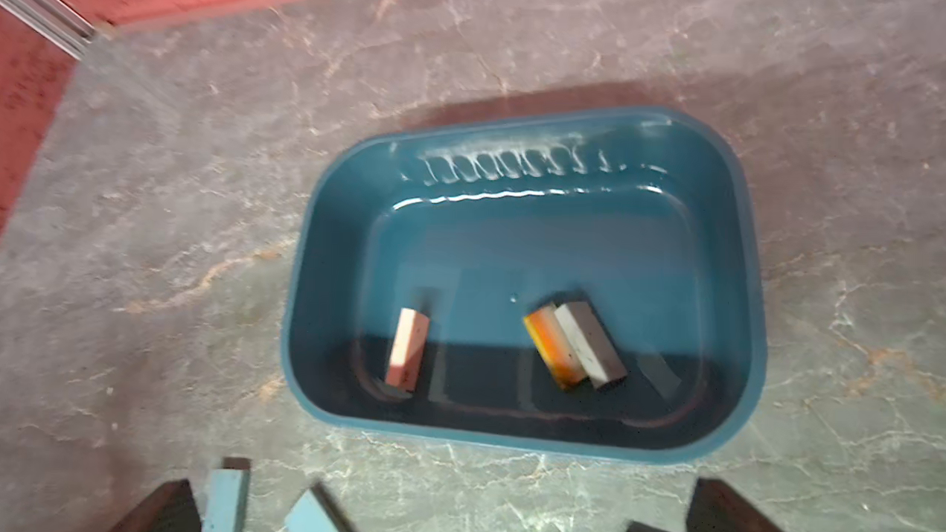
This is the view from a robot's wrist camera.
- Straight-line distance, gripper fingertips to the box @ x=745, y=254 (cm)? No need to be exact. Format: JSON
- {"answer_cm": 19}
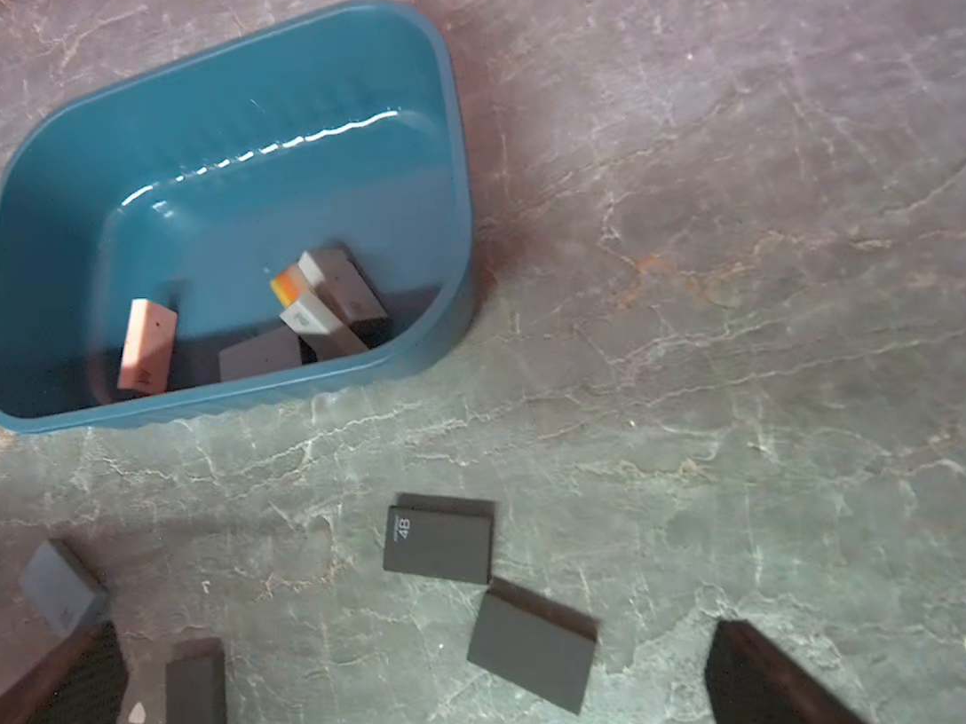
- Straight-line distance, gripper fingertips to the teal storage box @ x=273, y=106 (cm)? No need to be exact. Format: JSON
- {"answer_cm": 28}
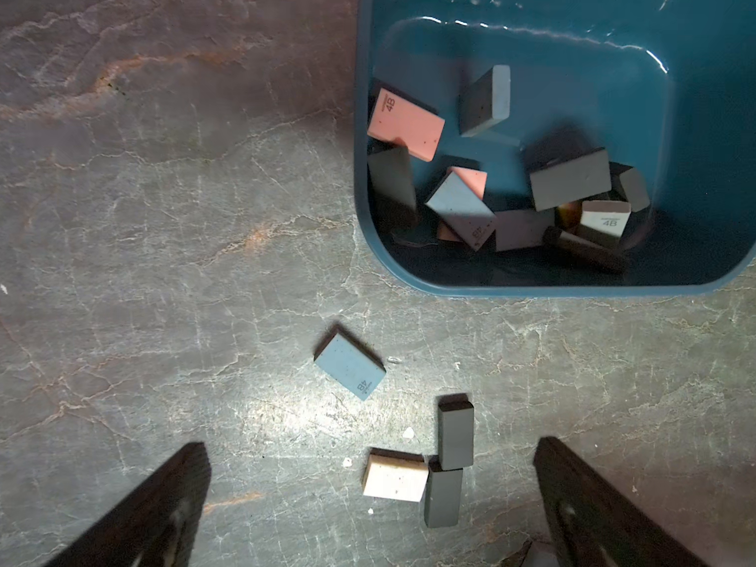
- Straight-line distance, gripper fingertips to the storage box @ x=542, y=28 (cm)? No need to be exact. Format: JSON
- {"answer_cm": 25}
